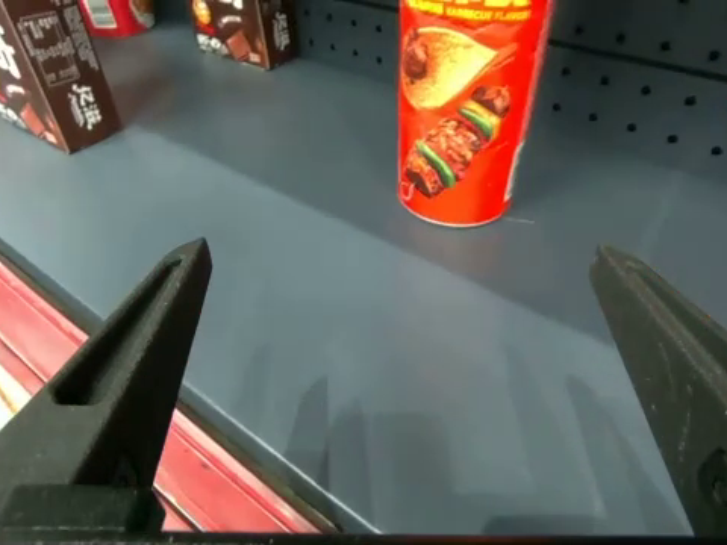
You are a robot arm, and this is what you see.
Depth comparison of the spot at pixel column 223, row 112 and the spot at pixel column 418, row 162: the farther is the spot at pixel column 223, row 112.
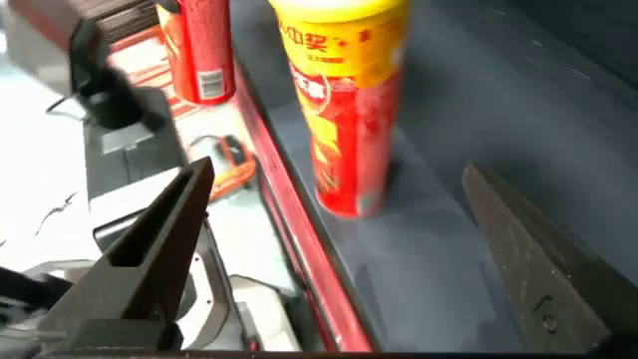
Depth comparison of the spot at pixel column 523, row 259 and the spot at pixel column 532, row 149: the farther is the spot at pixel column 532, row 149.
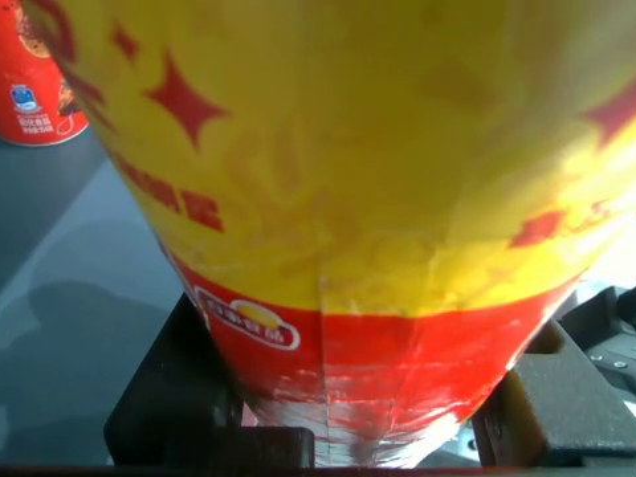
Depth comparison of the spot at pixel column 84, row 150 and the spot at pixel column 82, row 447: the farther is the spot at pixel column 84, row 150.
